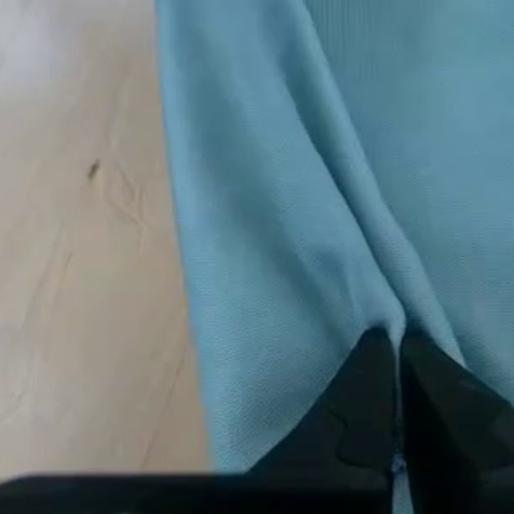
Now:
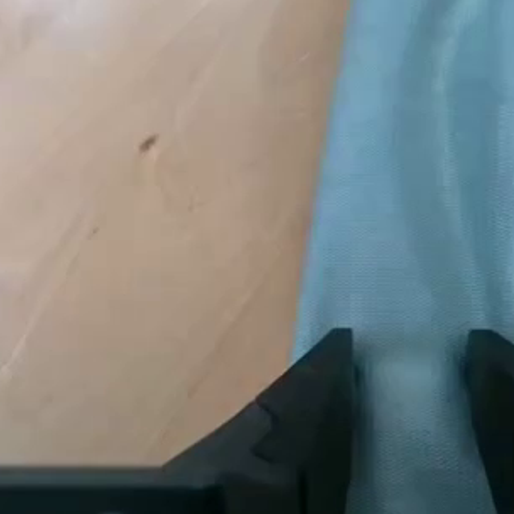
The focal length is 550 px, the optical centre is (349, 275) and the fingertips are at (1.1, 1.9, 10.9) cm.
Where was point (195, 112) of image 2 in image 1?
[125, 125]
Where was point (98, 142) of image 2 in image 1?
[53, 182]
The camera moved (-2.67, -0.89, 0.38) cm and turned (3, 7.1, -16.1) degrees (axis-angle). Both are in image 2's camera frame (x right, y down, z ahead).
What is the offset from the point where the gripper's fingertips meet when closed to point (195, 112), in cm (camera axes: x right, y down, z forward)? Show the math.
Match in image 1: (125, 125)
Lens distortion: small
Corrected for the turn = (125, 125) rotated by (-3, -7.1, 16.1) degrees = (96, 80)
Shift in x = 96 − 195 = -99 px
Pixels from centre = 96 − 349 = -253 px
Depth = (focal length × move right − pixels from centre × move ahead) / shift = (550 × (-2.67) − (-253) × 0.38) / (-99) = (-1468.5 − (-96.14)) / (-99) = -1372.36 / (-99) = 13.9 cm
Right of the camera = (x − centre x) × depth / focal length = (195 − 349) × 13.9 / 550 = -3.9 cm
Down from the camera = (y − centre y) × depth / focal length = (112 − 275) × 13.9 / 550 = -4.1 cm
From the fingertips = (right, down, depth) − fingertips = (-3.9, -4.1, 13.9) − (1.1, 1.9, 10.9) = (-5.0, -6.0, 3.0) cm
If I closed now, would that point be between the fingertips? no
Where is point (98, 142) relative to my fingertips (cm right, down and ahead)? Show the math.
Match in image 1: (53, 182)
Lens distortion: small
Corrected for the turn = (53, 182) rotated by (-3, -7.1, 16.1) degrees = (1, 112)
Shift in x = 1 − 98 = -97 px
Pixels from centre = 1 − 349 = -348 px
Depth = (focal length × move right − pixels from centre × move ahead) / shift = (550 × (-2.67) − (-348) × 0.38) / (-97) = (-1468.5 − (-132.24)) / (-97) = -1336.26 / (-97) = 13.8 cm
Right of the camera = (x − centre x) × depth / focal length = (98 − 349) × 13.8 / 550 = -6.3 cm
Down from the camera = (y − centre y) × depth / focal length = (142 − 275) × 13.8 / 550 = -3.3 cm
From the fingertips = (right, down, depth) − fingertips = (-6.3, -3.3, 13.8) − (1.1, 1.9, 10.9) = (-7.4, -5.2, 2.9) cm
If I closed now, would that point be between the fingertips? no
